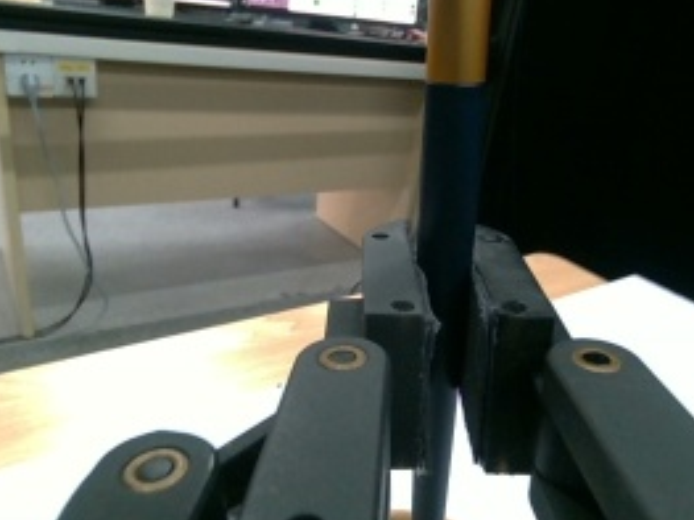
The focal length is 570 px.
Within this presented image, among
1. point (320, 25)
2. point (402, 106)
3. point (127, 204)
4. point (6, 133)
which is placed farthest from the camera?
point (320, 25)

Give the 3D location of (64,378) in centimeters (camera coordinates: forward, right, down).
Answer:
(35.1, -16.9, 7.2)

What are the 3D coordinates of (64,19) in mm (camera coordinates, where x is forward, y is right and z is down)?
(1134, -544, -464)

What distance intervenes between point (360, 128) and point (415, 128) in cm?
20.7

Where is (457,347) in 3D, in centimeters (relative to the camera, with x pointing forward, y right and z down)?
(9.3, 1.8, 1.4)

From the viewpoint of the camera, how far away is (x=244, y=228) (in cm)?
225.5

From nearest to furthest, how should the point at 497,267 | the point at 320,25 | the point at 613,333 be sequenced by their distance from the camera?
the point at 497,267 → the point at 613,333 → the point at 320,25

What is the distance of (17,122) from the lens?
4.170 ft

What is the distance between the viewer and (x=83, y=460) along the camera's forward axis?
0.271 meters

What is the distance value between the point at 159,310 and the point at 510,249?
1679 mm

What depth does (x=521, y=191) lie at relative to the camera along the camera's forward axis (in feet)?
4.661

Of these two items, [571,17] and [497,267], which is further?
[571,17]

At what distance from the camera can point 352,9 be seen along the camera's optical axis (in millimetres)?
1936

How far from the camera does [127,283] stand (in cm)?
178.7

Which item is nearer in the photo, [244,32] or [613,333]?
[613,333]

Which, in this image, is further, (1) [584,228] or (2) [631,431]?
(1) [584,228]

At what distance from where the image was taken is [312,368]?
0.071 m

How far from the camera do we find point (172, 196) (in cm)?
152.7

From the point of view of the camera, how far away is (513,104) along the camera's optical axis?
4.593 feet

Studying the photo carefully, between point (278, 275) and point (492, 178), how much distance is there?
31.63 inches

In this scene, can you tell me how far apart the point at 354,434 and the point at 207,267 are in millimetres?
1927

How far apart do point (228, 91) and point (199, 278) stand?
0.650 m

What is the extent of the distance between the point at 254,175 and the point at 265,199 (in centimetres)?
94.3
